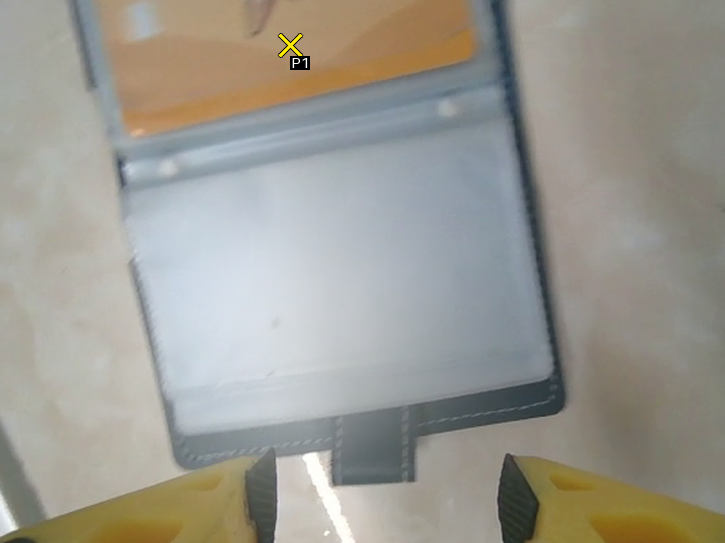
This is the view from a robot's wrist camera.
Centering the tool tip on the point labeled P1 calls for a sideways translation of 2.3 cm to the left.
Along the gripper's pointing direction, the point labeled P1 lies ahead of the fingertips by 7.1 cm.
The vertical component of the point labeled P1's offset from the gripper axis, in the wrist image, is 6.8 cm up.
